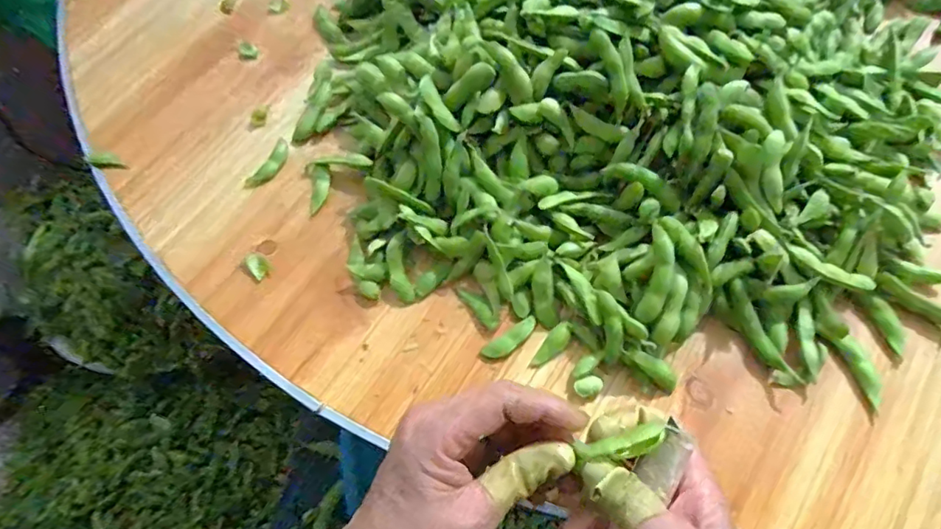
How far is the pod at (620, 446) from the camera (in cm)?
26.0
